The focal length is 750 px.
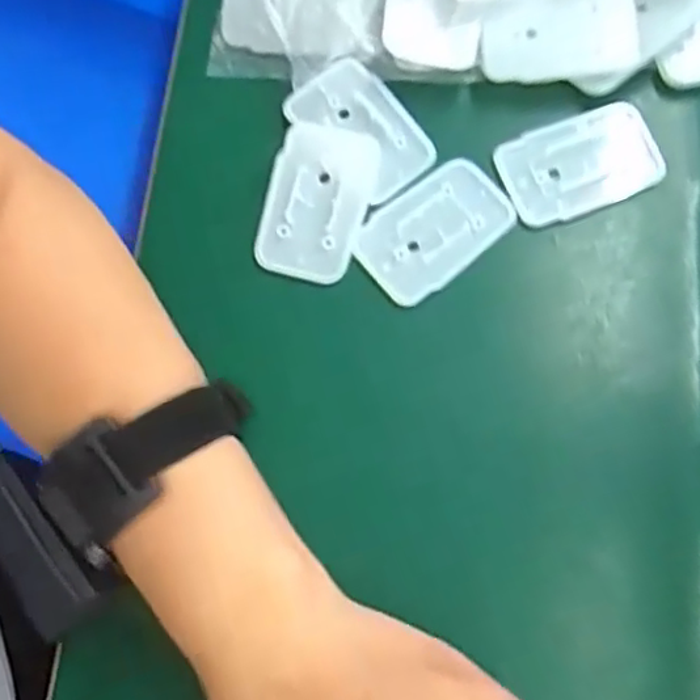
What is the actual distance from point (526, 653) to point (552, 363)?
0.389ft

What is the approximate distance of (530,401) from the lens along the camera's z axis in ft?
1.044

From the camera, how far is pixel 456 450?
32.4cm

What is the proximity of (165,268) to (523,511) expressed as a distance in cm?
18.9

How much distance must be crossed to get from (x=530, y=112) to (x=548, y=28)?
0.123 ft

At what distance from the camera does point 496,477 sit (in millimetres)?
320

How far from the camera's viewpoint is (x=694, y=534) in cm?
29.5

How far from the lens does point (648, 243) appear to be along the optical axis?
1.055 ft

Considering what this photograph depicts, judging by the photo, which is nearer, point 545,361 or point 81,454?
point 81,454

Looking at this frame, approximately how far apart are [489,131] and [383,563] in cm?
19.9

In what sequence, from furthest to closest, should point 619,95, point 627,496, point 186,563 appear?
1. point 619,95
2. point 627,496
3. point 186,563

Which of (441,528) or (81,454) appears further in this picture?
(441,528)

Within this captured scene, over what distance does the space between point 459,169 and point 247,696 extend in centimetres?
23.1

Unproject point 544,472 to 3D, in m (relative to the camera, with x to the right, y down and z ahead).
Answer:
(0.082, 0.052, 0.315)

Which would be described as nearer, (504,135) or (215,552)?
(215,552)

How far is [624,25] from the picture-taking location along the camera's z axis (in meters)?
0.333

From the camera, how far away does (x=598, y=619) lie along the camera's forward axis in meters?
0.298

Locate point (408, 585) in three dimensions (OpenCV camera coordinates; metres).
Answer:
(0.025, 0.101, 0.322)

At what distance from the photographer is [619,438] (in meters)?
0.308

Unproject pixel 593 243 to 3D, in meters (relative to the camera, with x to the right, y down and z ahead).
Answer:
(0.105, -0.046, 0.324)

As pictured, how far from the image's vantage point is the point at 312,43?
1.142 ft

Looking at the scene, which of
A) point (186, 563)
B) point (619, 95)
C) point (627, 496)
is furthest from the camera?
point (619, 95)
